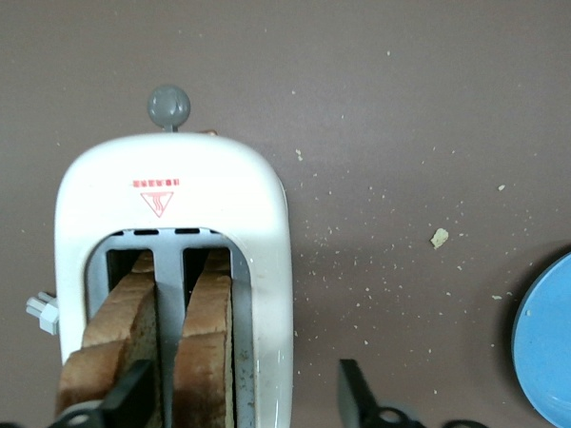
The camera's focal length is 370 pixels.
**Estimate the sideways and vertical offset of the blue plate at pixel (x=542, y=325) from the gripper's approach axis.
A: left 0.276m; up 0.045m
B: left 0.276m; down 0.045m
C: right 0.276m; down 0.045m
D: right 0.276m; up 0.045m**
C

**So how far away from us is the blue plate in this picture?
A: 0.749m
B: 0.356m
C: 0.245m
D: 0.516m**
B

